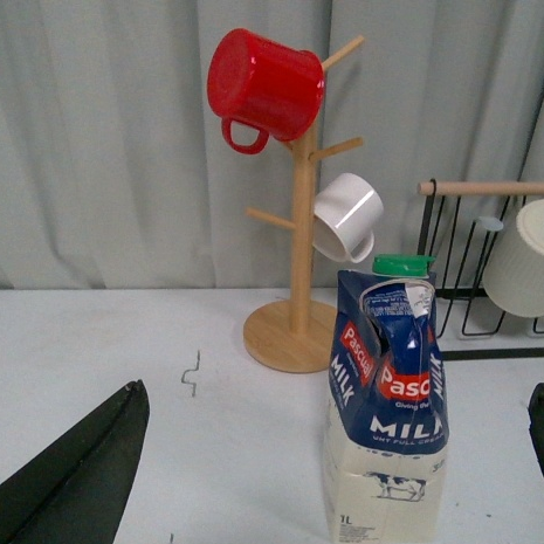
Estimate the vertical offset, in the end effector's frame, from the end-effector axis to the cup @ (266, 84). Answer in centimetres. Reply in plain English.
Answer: Go 2.8 centimetres up.
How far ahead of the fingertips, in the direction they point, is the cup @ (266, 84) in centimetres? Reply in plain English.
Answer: About 29.0 centimetres, forward only.
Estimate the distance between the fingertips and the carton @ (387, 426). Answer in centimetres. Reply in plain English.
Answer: approx 16.1 centimetres
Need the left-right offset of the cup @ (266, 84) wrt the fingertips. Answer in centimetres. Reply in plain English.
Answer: Something like 2.4 centimetres left.
